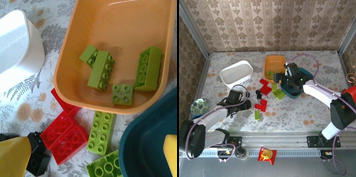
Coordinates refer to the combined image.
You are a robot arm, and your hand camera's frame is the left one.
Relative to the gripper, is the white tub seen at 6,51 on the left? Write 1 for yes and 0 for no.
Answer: 1
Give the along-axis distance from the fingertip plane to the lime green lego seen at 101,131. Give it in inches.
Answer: 4.0
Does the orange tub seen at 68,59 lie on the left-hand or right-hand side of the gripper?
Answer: left
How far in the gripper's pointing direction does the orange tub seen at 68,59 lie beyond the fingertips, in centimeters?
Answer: 17.7
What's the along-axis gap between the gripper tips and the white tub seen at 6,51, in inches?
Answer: 13.4
